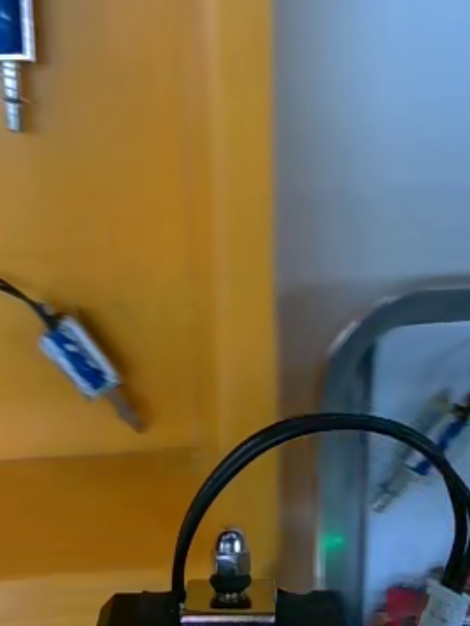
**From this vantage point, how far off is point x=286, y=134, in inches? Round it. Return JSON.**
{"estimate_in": 9}

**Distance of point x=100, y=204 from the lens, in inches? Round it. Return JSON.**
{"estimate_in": 9}

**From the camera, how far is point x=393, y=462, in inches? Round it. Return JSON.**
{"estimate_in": 11}

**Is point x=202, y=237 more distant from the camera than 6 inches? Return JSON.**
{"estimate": true}

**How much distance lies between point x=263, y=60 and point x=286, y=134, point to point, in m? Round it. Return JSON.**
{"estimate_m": 0.07}

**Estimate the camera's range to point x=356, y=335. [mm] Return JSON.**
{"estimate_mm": 233}

